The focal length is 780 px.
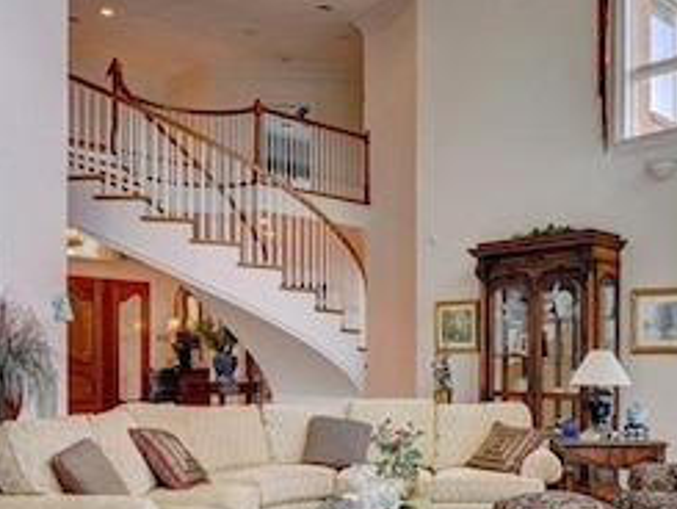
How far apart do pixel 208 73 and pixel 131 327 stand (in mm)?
4058

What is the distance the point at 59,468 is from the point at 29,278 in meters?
2.63

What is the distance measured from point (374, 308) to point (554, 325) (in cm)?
301

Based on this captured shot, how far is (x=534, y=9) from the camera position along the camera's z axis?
300 inches

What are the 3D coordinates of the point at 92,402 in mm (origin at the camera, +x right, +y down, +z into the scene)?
(-3576, 2298, 12494)

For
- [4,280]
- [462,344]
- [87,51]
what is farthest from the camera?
[87,51]

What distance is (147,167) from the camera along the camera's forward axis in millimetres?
8670

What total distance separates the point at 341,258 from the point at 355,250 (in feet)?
0.98

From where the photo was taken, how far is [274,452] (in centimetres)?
575

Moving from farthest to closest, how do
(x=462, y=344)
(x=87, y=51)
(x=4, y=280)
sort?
(x=87, y=51), (x=462, y=344), (x=4, y=280)

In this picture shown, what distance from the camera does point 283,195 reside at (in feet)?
29.6

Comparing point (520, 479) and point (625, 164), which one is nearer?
point (520, 479)

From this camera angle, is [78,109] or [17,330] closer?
[17,330]

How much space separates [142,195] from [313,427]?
3587 mm

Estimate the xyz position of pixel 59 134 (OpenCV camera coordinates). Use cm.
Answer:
(-210, -89, 684)

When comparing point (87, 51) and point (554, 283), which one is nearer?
point (554, 283)

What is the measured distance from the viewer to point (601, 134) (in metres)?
6.97

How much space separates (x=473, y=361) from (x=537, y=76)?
9.21ft

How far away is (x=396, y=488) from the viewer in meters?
3.83

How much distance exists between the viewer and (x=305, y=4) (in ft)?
33.8

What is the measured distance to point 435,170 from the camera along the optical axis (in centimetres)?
807

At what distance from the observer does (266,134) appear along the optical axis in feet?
33.8

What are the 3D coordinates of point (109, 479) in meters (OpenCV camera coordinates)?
(-1.10, 1.13, 4.04)
